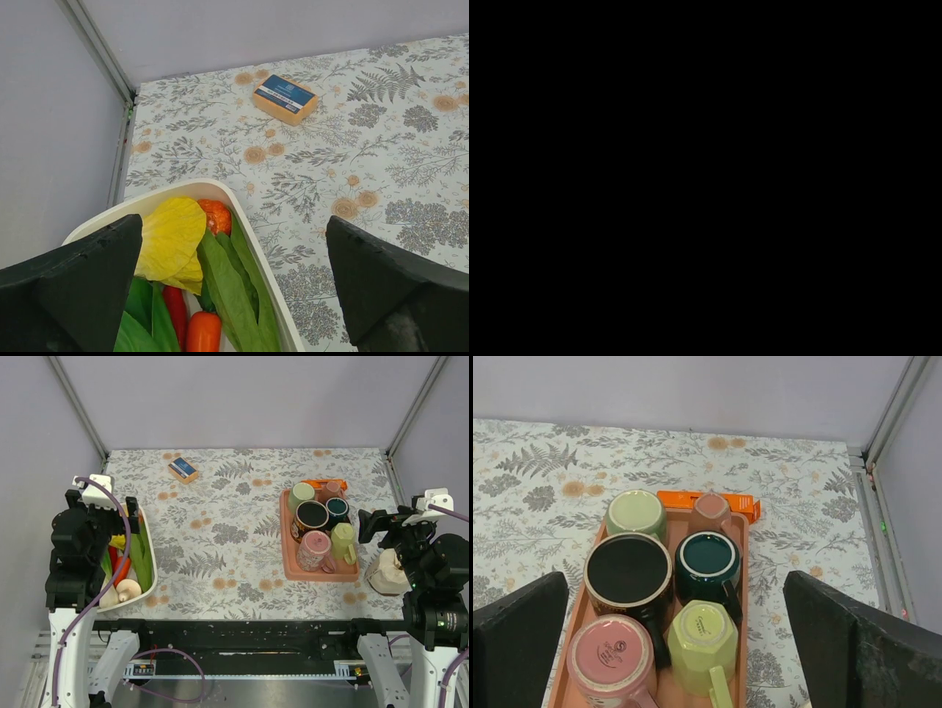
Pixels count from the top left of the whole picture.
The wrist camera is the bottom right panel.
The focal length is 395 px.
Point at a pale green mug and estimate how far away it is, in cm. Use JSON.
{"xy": [636, 512], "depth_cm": 53.2}
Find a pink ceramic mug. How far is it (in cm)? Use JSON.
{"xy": [609, 659], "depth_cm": 38.7}
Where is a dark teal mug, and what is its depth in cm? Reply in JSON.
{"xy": [707, 563], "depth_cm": 48.7}
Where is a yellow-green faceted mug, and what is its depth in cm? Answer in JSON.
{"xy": [702, 629], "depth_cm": 40.7}
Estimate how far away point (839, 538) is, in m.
0.63
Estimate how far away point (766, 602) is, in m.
0.56
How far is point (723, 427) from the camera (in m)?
0.79
